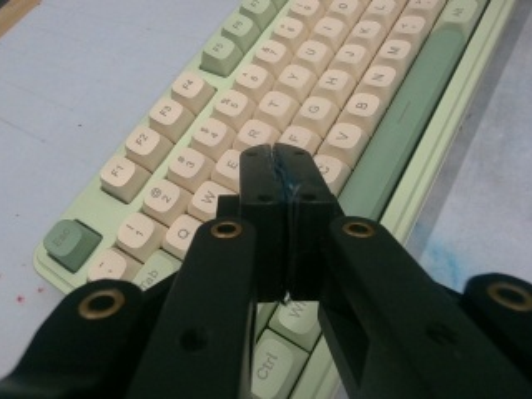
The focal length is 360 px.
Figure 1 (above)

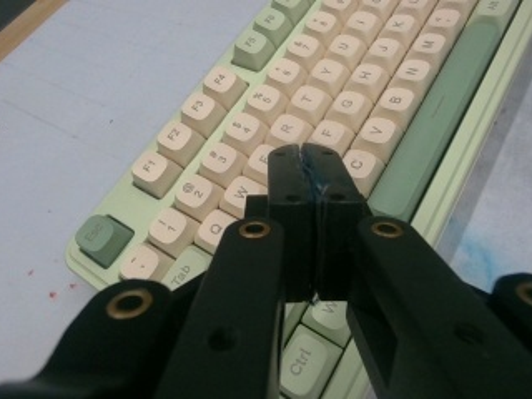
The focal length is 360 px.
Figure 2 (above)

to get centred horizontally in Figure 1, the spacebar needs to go left.
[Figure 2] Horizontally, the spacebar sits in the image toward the right.
